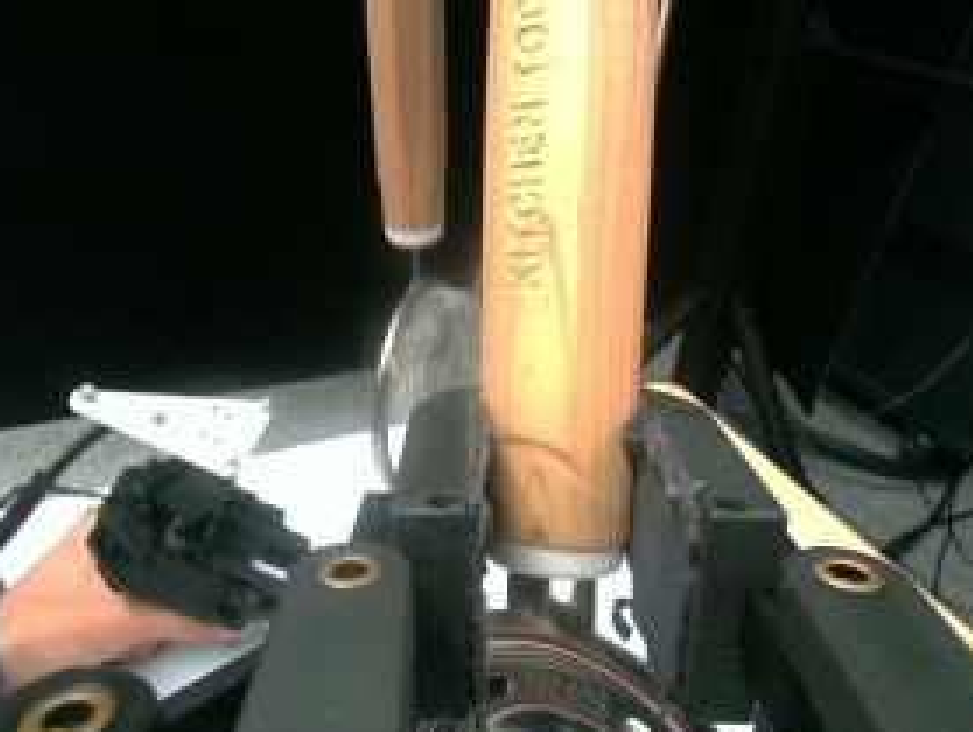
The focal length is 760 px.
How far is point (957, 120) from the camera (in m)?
1.30
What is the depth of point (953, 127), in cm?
131.1
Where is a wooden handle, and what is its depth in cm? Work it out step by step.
Location: (568, 120)
Edges: (483, 284), (641, 290)
Apparent size = √((641 - 483)² + (290 - 284)²) = 158 px
Actual size ≈ 2.0 cm
Distance = focal length · actual size / apparent size = 760 · 2.0 / 158 = 9.6 cm
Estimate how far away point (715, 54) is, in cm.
140.5
